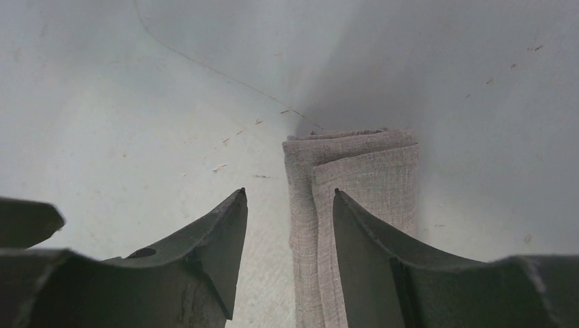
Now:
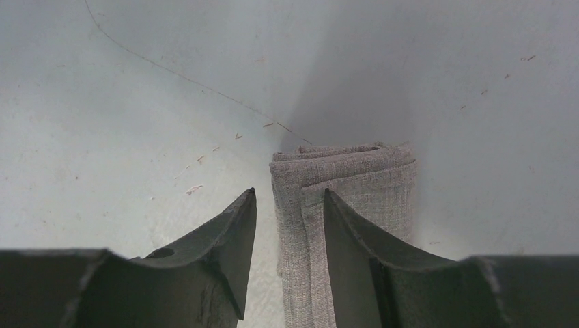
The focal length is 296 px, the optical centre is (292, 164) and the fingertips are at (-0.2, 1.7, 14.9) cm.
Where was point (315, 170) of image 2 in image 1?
[322, 149]
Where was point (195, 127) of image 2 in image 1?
[222, 113]
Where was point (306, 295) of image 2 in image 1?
[312, 264]
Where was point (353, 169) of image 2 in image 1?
[357, 149]
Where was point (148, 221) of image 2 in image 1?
[180, 195]
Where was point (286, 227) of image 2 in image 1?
[295, 200]
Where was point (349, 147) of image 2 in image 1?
[356, 131]
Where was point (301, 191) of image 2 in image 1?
[312, 169]
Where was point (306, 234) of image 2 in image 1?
[316, 210]
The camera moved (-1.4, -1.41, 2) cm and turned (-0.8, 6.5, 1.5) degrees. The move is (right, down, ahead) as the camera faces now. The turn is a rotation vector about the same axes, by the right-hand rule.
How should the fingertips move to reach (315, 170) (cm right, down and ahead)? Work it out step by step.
In image 1: (322, 149)
Lens distortion: small
Corrected for the turn = (322, 149) rotated by (0.8, -6.5, -1.5) degrees = (288, 145)
Disparity in x = 288 - 315 = -27 px
Pixels from centre = 288 - 292 = -4 px
Depth = (focal length × move right - pixels from centre × move ahead) / disparity = (296 × (-1.4) - (-4) × 2) / (-27) = (-414.4 - (-8)) / (-27) = -406.4 / (-27) = 15.1 cm
Right of the camera = (x - centre x) × depth / focal length = (315 - 292) × 15.1 / 296 = 1.2 cm
Down from the camera = (y - centre y) × depth / focal length = (170 - 164) × 15.1 / 296 = 0.3 cm
Offset = (right, down, depth) - fingertips = (1.2, 0.3, 15.1) - (-0.2, 1.7, 14.9) = (1.4, -1.4, 0.2) cm
Between the fingers? maybe
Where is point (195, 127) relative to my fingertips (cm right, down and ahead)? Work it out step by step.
In image 1: (222, 113)
Lens distortion: small
Corrected for the turn = (222, 113) rotated by (0.8, -6.5, -1.5) degrees = (184, 109)
Disparity in y = 109 - 127 = -18 px
Pixels from centre = 109 - 164 = -55 px
Depth = (focal length × move down - pixels from centre × move ahead) / disparity = (296 × (-1.41) - (-55) × 2) / (-18) = (-417.36 - (-110)) / (-18) = -307.36 / (-18) = 17.1 cm
Right of the camera = (x - centre x) × depth / focal length = (195 - 292) × 17.1 / 296 = -5.6 cm
Down from the camera = (y - centre y) × depth / focal length = (127 - 164) × 17.1 / 296 = -2.1 cm
Offset = (right, down, depth) - fingertips = (-5.6, -2.1, 17.1) - (-0.2, 1.7, 14.9) = (-5.4, -3.8, 2.2) cm
Between the fingers? no
